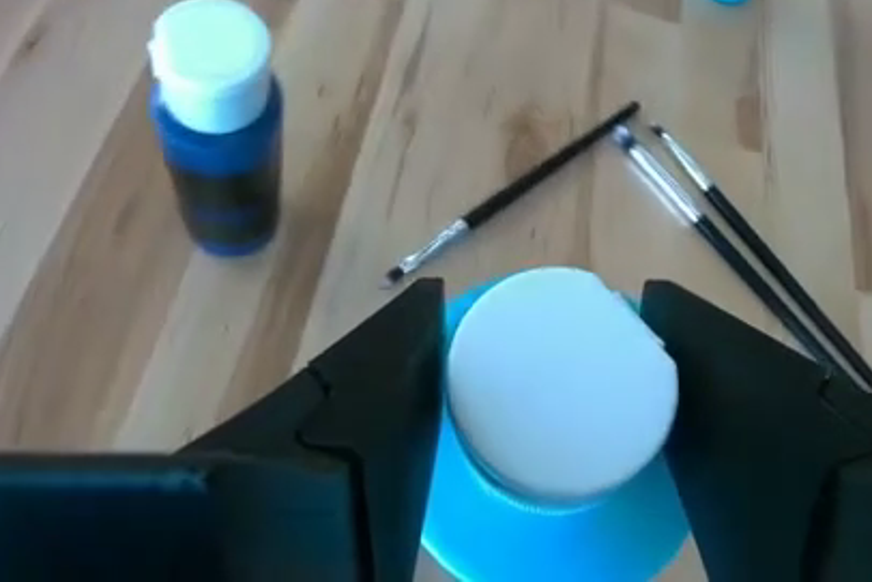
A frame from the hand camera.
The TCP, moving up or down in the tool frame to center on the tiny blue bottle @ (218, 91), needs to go 2.5 cm up.
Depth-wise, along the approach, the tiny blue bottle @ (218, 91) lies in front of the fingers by 6.2 cm.
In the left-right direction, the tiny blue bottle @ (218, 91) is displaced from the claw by 7.0 cm to the left.
